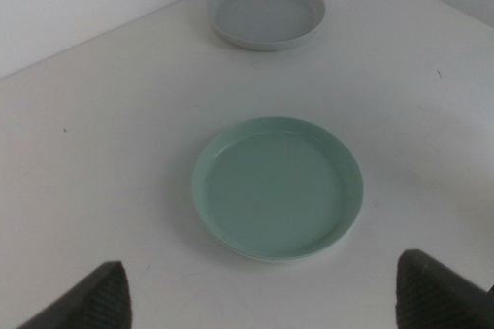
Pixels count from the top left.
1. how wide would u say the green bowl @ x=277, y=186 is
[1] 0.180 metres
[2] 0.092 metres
1
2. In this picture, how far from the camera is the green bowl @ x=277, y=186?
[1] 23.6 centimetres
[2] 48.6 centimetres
2
